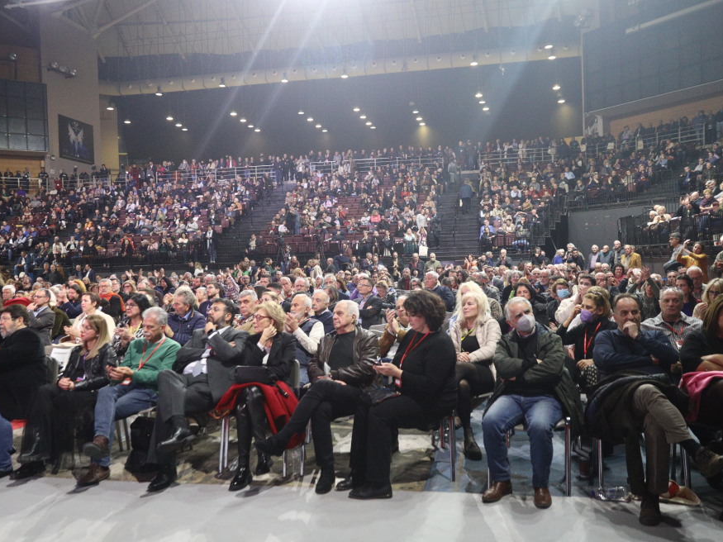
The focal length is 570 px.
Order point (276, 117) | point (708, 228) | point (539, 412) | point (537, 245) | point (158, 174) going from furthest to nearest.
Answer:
point (276, 117) > point (158, 174) > point (537, 245) > point (708, 228) > point (539, 412)

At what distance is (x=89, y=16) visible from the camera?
88.4 ft

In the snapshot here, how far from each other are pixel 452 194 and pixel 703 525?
16.3 metres

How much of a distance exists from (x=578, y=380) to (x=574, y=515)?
1.23m

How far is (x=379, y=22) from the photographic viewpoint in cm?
2458

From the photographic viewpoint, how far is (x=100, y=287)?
851cm

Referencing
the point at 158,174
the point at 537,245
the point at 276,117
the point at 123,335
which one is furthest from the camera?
the point at 276,117

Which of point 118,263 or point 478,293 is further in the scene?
point 118,263

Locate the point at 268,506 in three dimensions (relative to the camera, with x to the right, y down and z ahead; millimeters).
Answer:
(-582, 1487, 3603)

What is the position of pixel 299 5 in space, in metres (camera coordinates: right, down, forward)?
(-2.52, -10.84, 23.29)

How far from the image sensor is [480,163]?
20592 millimetres

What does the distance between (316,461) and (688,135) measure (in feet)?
56.8

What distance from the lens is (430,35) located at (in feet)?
79.9

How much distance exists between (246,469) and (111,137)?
98.9 ft

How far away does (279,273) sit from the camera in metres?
12.4

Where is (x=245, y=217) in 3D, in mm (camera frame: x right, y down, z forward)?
(-3969, -1832, 19658)

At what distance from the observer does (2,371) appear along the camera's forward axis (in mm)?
4324

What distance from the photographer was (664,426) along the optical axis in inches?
122

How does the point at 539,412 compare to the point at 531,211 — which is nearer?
the point at 539,412

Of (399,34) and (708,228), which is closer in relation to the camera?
(708,228)

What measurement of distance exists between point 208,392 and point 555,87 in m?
24.3

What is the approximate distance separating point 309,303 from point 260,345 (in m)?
0.93

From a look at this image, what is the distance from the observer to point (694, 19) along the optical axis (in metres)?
18.7
